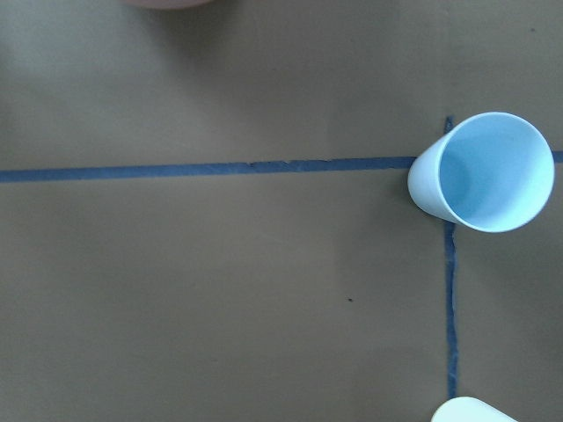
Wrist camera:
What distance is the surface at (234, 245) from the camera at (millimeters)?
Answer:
The surface at (234, 245) sits about 332 mm away.
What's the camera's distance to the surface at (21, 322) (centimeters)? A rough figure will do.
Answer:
Its depth is about 33 cm.
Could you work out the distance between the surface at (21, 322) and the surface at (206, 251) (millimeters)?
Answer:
Approximately 157 mm.
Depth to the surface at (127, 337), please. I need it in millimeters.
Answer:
That's 329 mm.
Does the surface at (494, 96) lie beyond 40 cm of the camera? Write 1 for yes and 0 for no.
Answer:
0
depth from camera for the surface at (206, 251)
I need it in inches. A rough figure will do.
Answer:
13 in from the camera.
